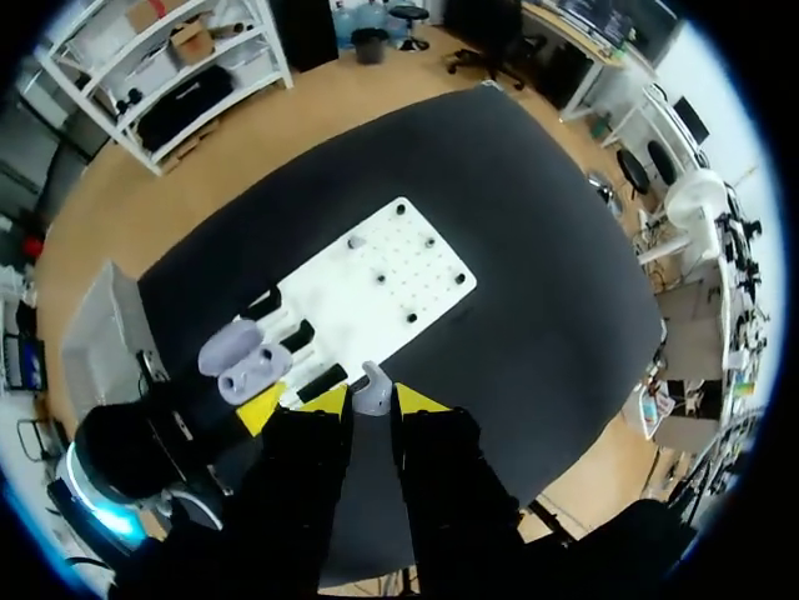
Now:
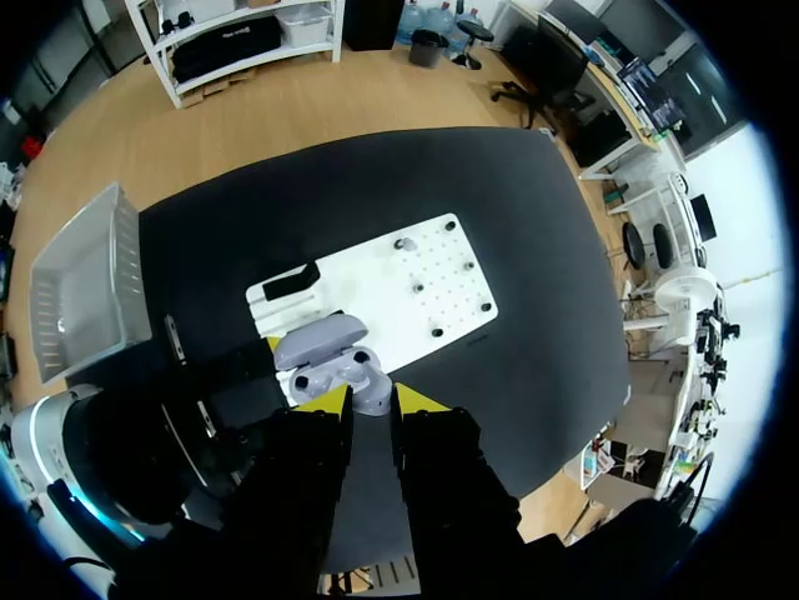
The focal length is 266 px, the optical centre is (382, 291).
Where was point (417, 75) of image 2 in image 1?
[368, 74]
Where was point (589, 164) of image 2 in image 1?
[565, 104]
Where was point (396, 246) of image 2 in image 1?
[350, 247]
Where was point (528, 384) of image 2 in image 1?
[535, 347]
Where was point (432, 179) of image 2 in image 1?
[375, 170]
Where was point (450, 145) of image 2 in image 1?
[386, 132]
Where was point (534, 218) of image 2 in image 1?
[496, 172]
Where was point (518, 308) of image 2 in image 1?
[498, 271]
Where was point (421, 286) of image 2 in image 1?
[383, 277]
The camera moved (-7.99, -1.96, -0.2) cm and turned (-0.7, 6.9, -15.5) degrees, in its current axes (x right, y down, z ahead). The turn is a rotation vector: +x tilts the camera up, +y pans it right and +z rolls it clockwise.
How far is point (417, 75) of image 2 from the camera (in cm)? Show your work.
Match in image 1: (368, 74)
Lens distortion: too large to triangulate
Depth ≈ 136.4 cm
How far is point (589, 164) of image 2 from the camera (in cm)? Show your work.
Match in image 1: (565, 104)
Lens distortion: too large to triangulate
Depth ≈ 140.4 cm
